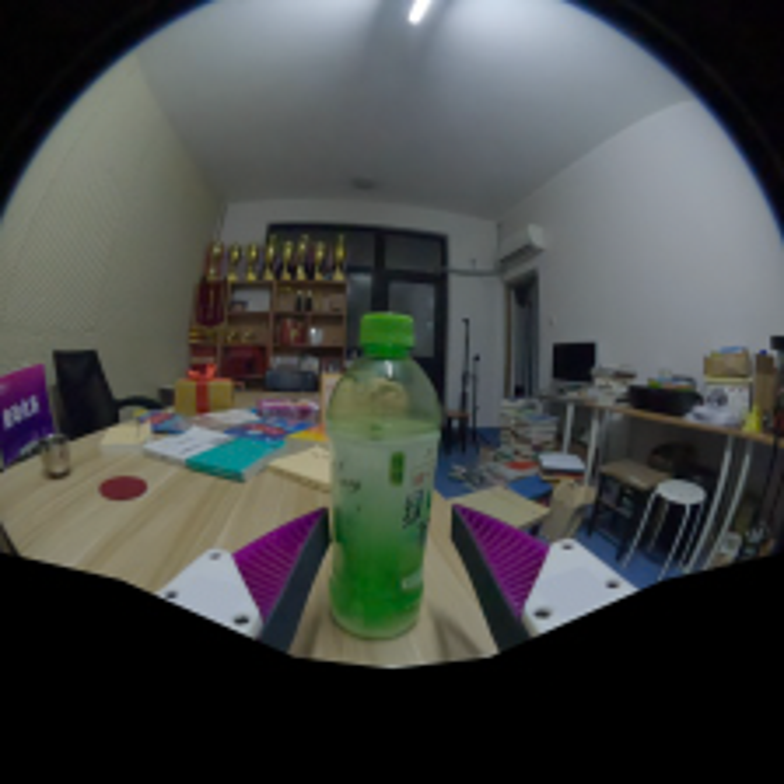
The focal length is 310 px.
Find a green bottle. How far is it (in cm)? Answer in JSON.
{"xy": [383, 477], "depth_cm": 13.3}
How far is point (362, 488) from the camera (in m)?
0.135
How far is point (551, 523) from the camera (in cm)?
143.9
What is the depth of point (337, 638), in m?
0.152
